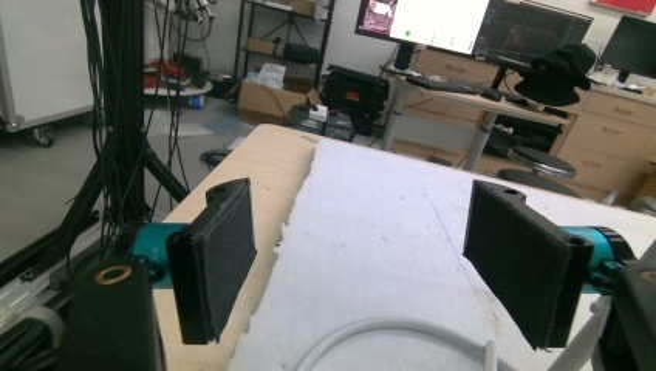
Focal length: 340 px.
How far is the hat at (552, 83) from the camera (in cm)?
153.3
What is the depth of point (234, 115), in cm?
271.8
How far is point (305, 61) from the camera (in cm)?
296.6
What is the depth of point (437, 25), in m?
1.67
